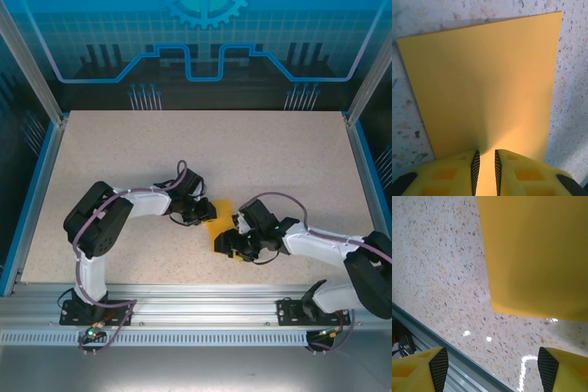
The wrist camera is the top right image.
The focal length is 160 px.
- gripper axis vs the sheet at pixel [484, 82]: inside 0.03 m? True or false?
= false
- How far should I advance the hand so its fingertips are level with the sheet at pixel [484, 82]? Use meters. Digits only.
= 0.006
